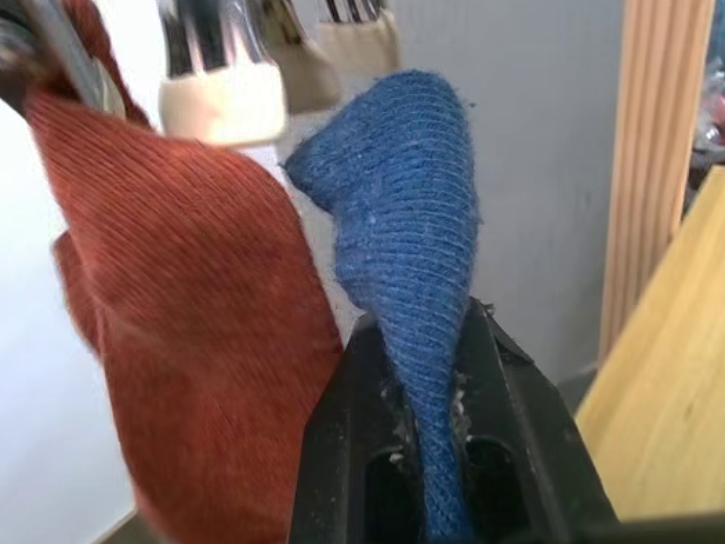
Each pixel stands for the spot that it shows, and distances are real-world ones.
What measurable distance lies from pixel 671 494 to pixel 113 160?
22.3 cm

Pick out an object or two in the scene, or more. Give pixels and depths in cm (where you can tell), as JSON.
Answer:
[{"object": "rust-red sock", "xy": [174, 303]}, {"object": "blue sock", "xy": [414, 232], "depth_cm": 7.4}]

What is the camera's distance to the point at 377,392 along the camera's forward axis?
71 mm

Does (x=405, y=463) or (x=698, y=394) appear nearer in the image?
(x=405, y=463)

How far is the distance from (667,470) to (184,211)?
0.217m

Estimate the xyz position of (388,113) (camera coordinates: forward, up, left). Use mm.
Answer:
(79, 23, -4)

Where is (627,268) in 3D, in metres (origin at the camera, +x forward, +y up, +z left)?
(0.372, 0.003, -0.185)

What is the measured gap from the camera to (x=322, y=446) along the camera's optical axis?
0.218ft

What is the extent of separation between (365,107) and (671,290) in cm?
27.9

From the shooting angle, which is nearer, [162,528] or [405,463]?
[405,463]

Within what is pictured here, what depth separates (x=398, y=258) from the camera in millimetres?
74

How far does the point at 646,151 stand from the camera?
330 millimetres

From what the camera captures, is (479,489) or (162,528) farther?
(162,528)

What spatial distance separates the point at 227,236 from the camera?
82mm

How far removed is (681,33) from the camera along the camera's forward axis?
0.295 m

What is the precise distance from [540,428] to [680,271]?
0.975 ft

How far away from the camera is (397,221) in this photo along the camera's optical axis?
0.247 feet

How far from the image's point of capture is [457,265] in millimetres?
74
